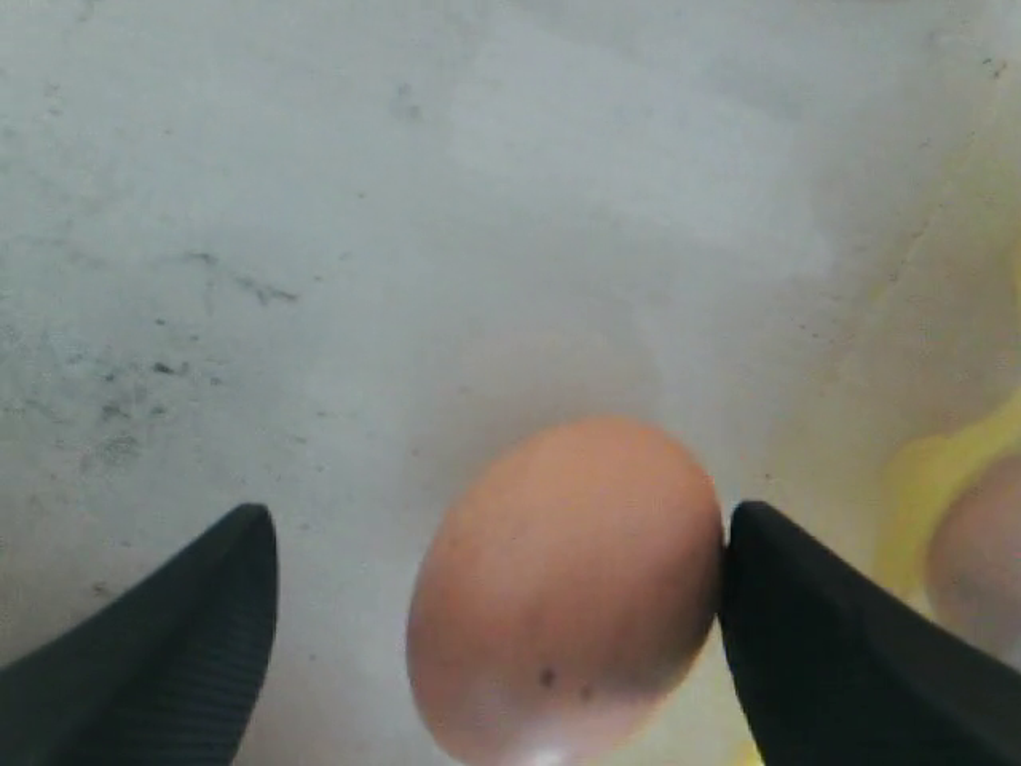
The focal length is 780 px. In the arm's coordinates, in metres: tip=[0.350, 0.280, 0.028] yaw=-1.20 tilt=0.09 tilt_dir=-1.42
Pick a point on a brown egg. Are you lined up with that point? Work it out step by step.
Brown egg: at (568, 586)
Spot straight below the gripper: (504, 556)
Gap right in the image ≈ 0.006 m
Gap up in the image ≈ 0.007 m, ignoring height (the point only appears below the landing spot because of the viewpoint)
Image right, in the arm's axes = (cos(yaw), sin(yaw)) = (cos(-1.20), sin(-1.20)) = (0.362, -0.932)
Image up, in the arm's axes = (-sin(yaw), cos(yaw)) = (0.932, 0.362)
Move = gap right · image right + gap up · image up = 0.006 · (0.362, -0.932) + 0.007 · (0.932, 0.362) = (0.009, -0.003) m
Target = tip + move = (0.350, 0.280) + (0.009, -0.003) = (0.359, 0.277) m
Length of the move = √(0.009² + (-0.003)²) = 0.009 m
Lined up (within 0.02 m)? 0.009 < 0.02, so yes
